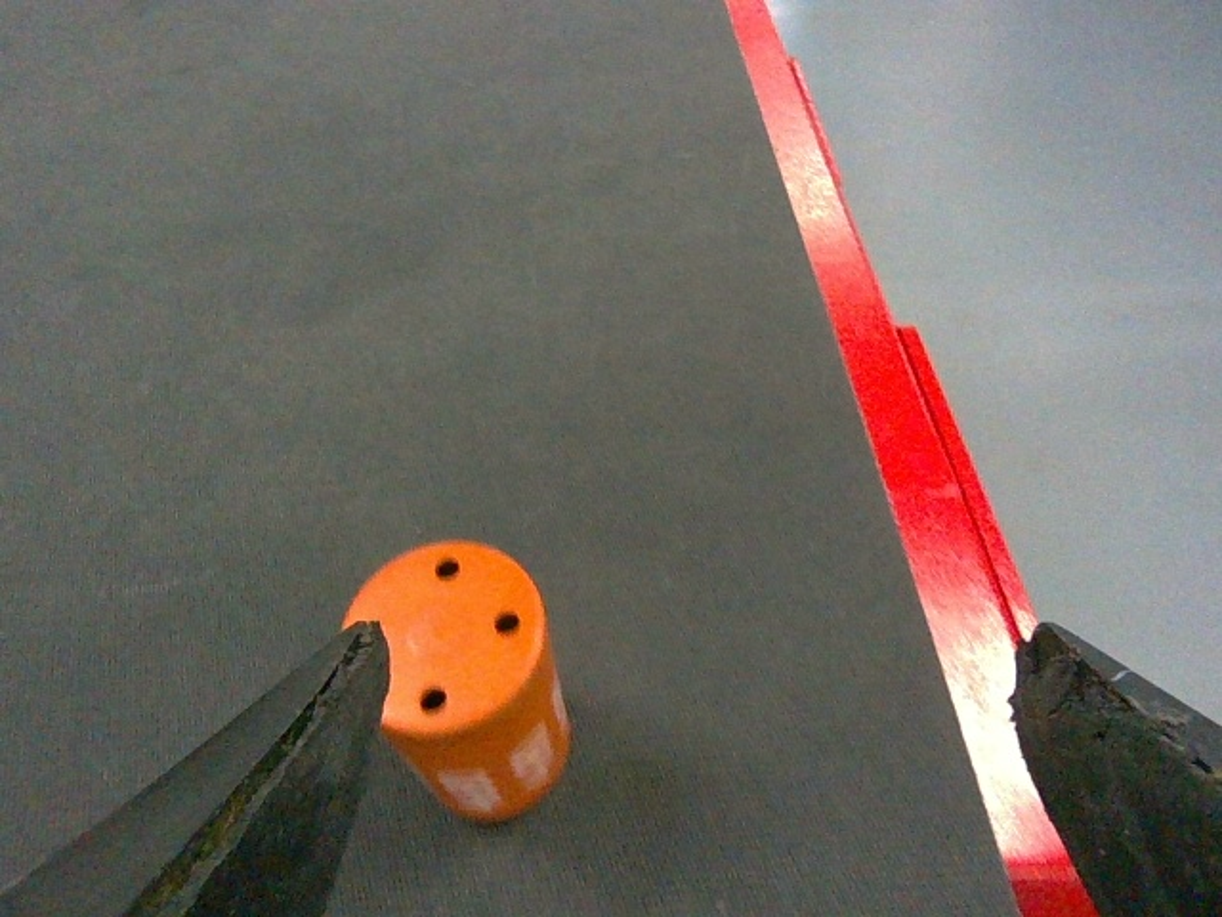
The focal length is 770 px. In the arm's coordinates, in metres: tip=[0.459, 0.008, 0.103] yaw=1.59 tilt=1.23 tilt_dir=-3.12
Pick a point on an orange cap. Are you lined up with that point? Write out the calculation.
Orange cap: at (463, 677)
Where the gripper would land if it went straight down: (667, 889)
Offset right in the image ≈ -0.044 m
Offset up in the image ≈ 0.023 m
Image right, in the arm's axes = (cos(yaw), sin(yaw)) = (cos(1.59), sin(1.59)) = (-0.019, 1.000)
Image up, in the arm's axes = (-sin(yaw), cos(yaw)) = (-1.000, -0.019)
Move = offset right × image right + offset up × image up = -0.044 × (-0.019, 1.000) + 0.023 × (-1.000, -0.019) = (-0.022, -0.044) m
New position = tip + move = (0.459, 0.008) + (-0.022, -0.044) = (0.437, -0.036) m
Distance to move = √((-0.022)² + (-0.044)²) = 0.049 m
Lined up (within 0.02 m)? 0.049 ≥ 0.02, so no
